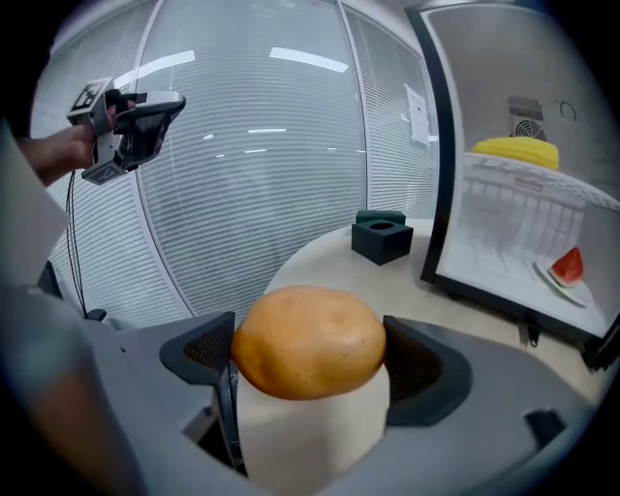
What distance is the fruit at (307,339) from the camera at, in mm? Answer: 51 millimeters
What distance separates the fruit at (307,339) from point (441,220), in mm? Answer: 230 millimeters
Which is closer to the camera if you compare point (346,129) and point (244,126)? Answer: Point (244,126)
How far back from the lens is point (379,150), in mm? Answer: 738 millimeters
